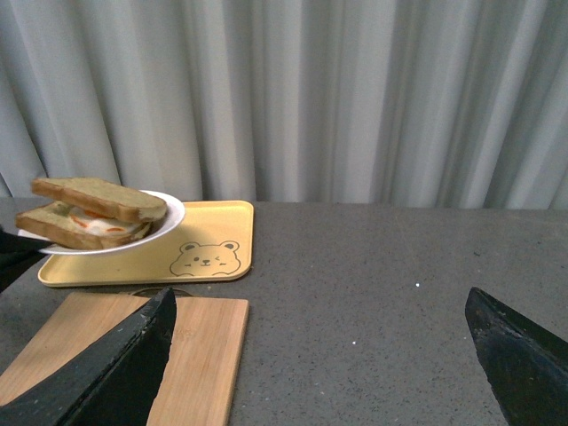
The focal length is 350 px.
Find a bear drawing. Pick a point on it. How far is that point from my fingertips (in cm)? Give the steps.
Where the fingertips would meet: at (312, 296), depth ≈ 10.0 cm
Bear drawing: at (211, 259), depth ≈ 55.4 cm
Forward = object depth − fingertip depth = 55.4 − 10.0 = 45.4 cm
Right of the fingertips ≈ -12.2 cm
Down from the fingertips ≈ 4.4 cm
Straight-line distance = √(forward² + right² + down²) = √(45.4² + (-12.2)² + 4.4²) = 47.2 cm
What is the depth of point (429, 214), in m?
0.681
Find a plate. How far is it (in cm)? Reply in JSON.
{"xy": [174, 216], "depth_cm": 48.8}
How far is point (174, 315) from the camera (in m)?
0.100
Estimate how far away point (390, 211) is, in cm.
69.3
